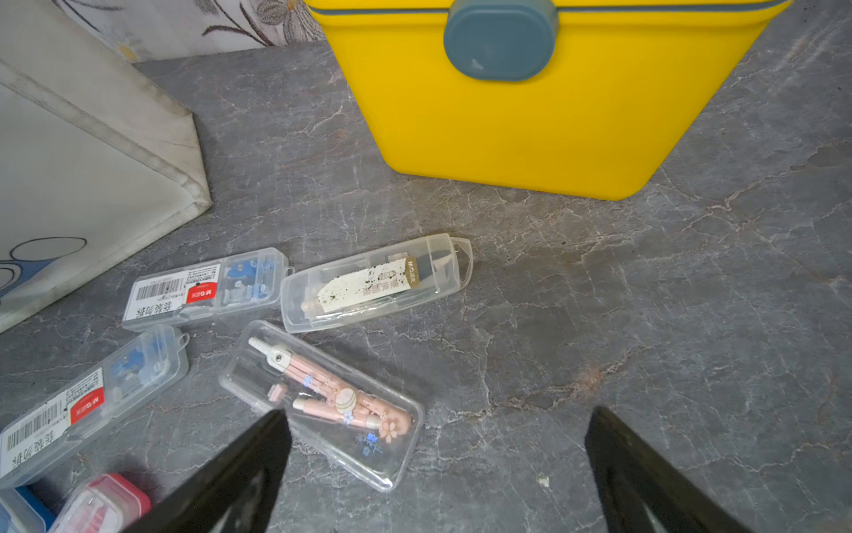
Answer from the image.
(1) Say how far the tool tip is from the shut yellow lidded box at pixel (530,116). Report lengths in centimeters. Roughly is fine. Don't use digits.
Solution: fifteen centimetres
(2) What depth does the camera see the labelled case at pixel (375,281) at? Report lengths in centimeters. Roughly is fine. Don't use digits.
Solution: twenty-one centimetres
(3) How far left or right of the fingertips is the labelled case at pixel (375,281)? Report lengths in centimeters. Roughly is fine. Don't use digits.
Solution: four centimetres to the left
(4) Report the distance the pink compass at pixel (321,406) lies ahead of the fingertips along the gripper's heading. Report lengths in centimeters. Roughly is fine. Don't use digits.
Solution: seven centimetres
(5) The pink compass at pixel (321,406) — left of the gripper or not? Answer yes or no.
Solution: yes
